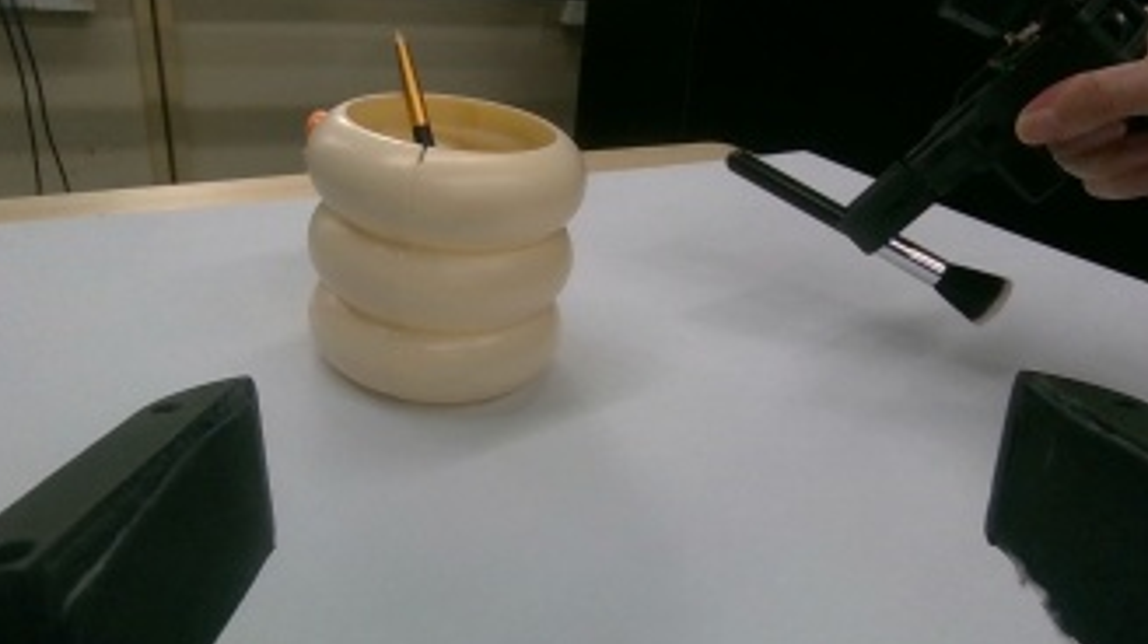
### what is distance of the thin gold-collared brush seen at column 407, row 61 to the camera
Give it in m.
0.30 meters

### Could you tell me the width of the cup (m)?
0.10 meters

### please estimate depth for the cup
Give it in m.
0.26 meters

